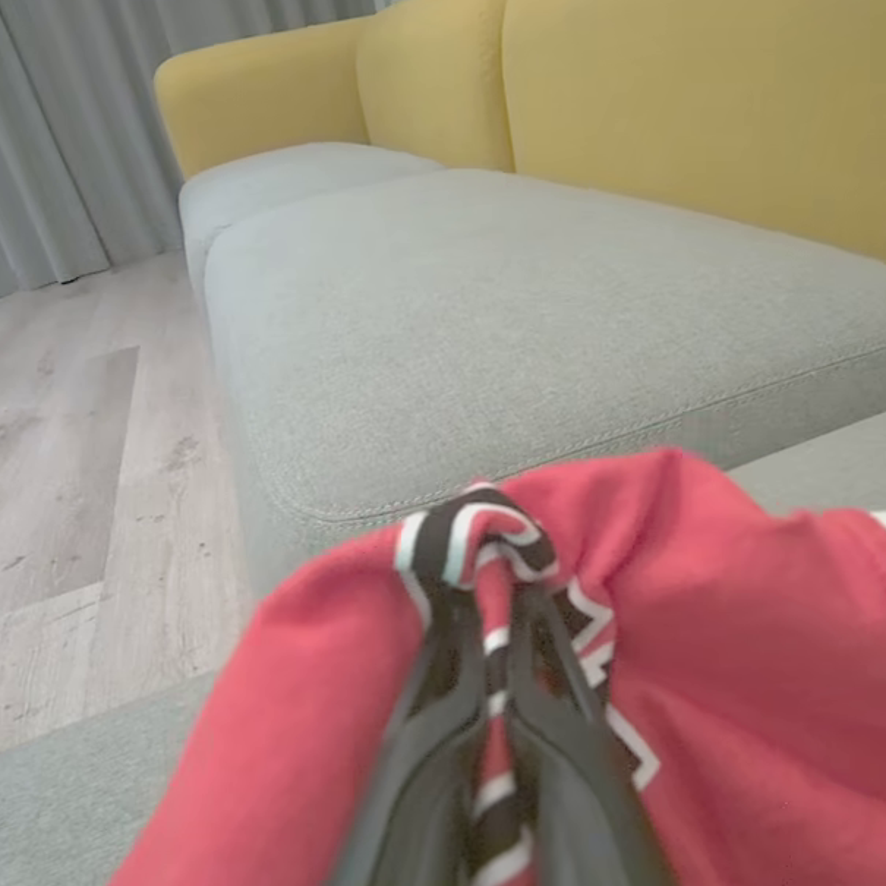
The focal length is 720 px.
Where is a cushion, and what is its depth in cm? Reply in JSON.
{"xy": [478, 324], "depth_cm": 54.2}
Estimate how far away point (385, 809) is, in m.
0.067
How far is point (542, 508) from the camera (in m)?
0.103
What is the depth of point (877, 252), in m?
0.649
